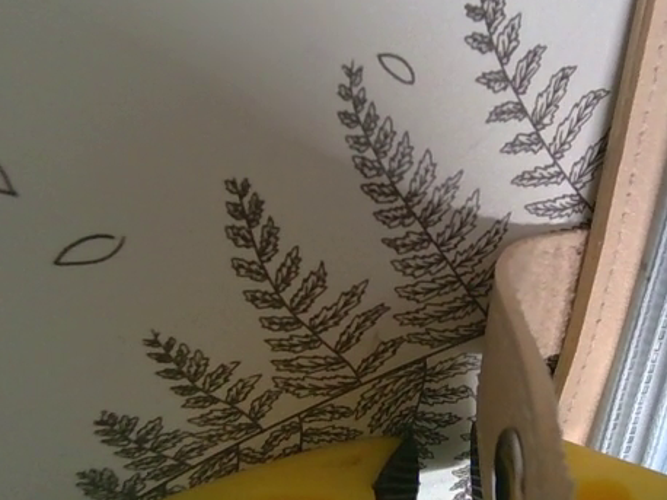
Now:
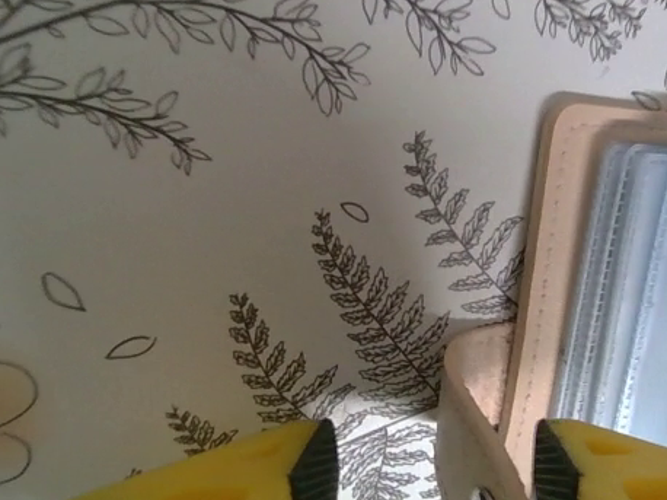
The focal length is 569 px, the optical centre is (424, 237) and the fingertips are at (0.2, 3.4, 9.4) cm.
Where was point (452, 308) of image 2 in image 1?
[513, 208]
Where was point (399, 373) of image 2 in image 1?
[444, 292]
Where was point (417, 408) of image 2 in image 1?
[463, 335]
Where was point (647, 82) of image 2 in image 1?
out of view
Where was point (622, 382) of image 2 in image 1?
out of view
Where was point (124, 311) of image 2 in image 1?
[77, 198]
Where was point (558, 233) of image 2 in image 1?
[654, 112]
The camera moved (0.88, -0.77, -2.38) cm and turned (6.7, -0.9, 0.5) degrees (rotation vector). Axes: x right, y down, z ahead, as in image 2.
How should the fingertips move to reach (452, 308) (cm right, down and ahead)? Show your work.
In image 1: (513, 208)
Lens distortion: small
With the camera's turn undone = (513, 208) rotated by (-6.7, 0.9, -0.5) degrees = (522, 274)
Disparity in x = 522 − 452 = 70 px
Pixels from centre = 522 − 424 = 98 px
Depth = (focal length × move right − pixels from centre × move ahead) ÷ disparity = (569 × 0.88 − 98 × (-2.38)) ÷ 70 = (500.72 − (-233.24)) ÷ 70 = 733.96 ÷ 70 = 10.5 cm
Right of the camera = (x − centre x) × depth ÷ focal length = (452 − 424) × 10.5 ÷ 569 = 0.5 cm
Down from the camera = (y − centre y) × depth ÷ focal length = (308 − 237) × 10.5 ÷ 569 = 1.3 cm
From the fingertips = (right, down, depth) − fingertips = (0.5, 1.3, 10.5) − (0.2, 3.4, 9.4) = (0.3, -2.1, 1.1) cm
Is that point where the fingertips would close? no
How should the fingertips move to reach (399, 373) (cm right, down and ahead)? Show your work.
In image 1: (444, 292)
Lens distortion: small
With the camera's turn undone = (444, 292) rotated by (-6.7, 0.9, -0.5) degrees = (454, 360)
Disparity in x = 454 − 399 = 55 px
Pixels from centre = 454 − 424 = 30 px
Depth = (focal length × move right − pixels from centre × move ahead) ÷ disparity = (569 × 0.88 − 30 × (-2.38)) ÷ 55 = (500.72 − (-71.4)) ÷ 55 = 572.12 ÷ 55 = 10.4 cm
Right of the camera = (x − centre x) × depth ÷ focal length = (399 − 424) × 10.4 ÷ 569 = -0.5 cm
Down from the camera = (y − centre y) × depth ÷ focal length = (373 − 237) × 10.4 ÷ 569 = 2.5 cm
From the fingertips = (right, down, depth) − fingertips = (-0.5, 2.5, 10.4) − (0.2, 3.4, 9.4) = (-0.7, -0.9, 1.0) cm
Is that point where the fingertips would close? maybe
